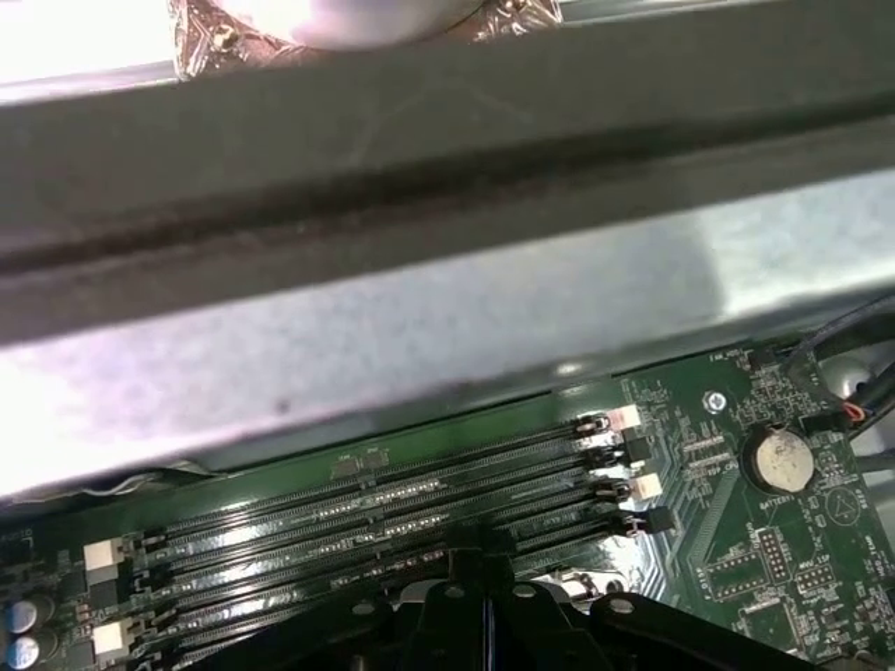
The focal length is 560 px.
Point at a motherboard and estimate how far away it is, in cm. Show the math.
Pixel: (694, 482)
Endpoints: (80, 512), (867, 502)
Size in the image = sqrt((867 - 80)^2 + (512 - 502)^2) = 787 px
Physical size: about 25.3 cm
Distance = focal length * physical size / size in the image = 560 * 25.3 / 787 = 18.0 cm
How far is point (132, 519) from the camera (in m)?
0.16
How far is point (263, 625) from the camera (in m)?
0.15
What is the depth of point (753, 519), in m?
0.18
